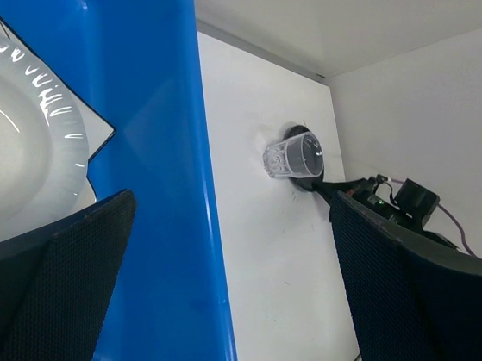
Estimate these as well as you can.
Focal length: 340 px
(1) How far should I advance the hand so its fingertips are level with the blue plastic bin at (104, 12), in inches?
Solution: 11.5 inches more.
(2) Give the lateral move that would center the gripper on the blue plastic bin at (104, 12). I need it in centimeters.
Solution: For the blue plastic bin at (104, 12): 15.7 centimeters to the left.
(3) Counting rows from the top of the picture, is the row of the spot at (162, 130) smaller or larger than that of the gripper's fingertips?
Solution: The row number is smaller for the spot at (162, 130).
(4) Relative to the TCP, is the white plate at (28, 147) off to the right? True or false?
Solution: False
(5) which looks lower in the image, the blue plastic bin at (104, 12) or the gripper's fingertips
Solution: The gripper's fingertips are lower in the image.
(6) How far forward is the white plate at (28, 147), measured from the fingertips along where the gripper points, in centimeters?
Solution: The white plate at (28, 147): 10.1 centimeters.
